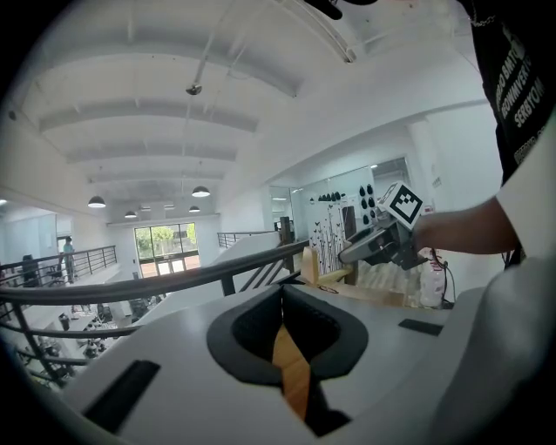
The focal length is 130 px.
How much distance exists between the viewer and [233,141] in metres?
3.477

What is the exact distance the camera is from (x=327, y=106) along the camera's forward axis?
1573 mm

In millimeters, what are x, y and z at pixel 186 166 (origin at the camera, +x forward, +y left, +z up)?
(3930, 3237, 1978)

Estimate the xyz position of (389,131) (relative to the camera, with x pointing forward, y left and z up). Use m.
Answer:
(1.230, -1.497, 1.238)

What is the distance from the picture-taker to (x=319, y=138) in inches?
70.98

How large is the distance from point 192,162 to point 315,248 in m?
5.106

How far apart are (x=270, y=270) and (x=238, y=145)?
12.380ft

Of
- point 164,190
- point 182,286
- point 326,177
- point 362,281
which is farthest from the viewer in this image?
point 164,190

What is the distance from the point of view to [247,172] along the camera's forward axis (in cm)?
362.3

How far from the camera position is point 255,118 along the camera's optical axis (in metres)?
2.740

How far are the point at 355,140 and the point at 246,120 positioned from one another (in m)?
2.660

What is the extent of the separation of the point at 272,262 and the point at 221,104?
127.38 inches

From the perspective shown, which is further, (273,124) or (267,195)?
(267,195)

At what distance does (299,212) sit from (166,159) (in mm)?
4773

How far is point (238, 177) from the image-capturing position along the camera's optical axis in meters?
4.111

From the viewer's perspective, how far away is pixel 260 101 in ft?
7.177

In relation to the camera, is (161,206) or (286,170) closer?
(286,170)

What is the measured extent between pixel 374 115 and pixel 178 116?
3491 mm

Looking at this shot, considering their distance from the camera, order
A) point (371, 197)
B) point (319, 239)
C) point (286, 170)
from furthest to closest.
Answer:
point (371, 197) → point (286, 170) → point (319, 239)

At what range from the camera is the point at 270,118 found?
2.610m

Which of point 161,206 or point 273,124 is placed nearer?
point 273,124

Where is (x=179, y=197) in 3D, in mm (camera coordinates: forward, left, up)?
(5172, 4541, 1155)

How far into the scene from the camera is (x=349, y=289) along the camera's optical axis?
679 mm
